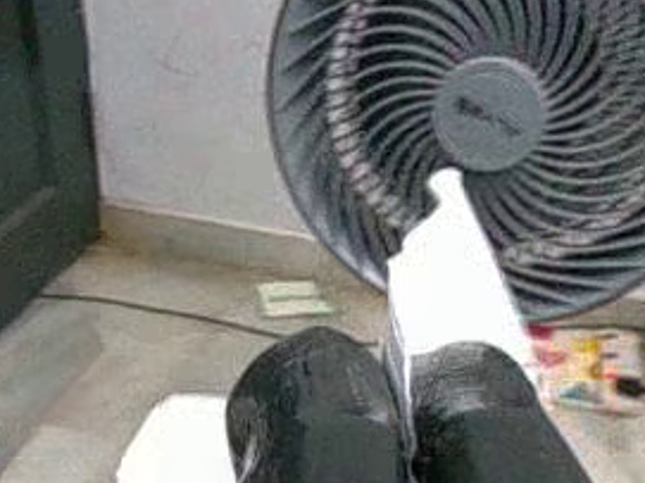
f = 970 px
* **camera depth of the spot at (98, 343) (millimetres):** 1343
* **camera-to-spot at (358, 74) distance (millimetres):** 546
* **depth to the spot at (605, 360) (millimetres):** 1349
